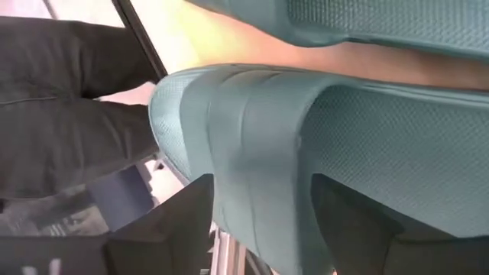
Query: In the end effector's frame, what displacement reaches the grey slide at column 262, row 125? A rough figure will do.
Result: Left: 2 mm, then up: 24 mm, then forward: 2 mm.
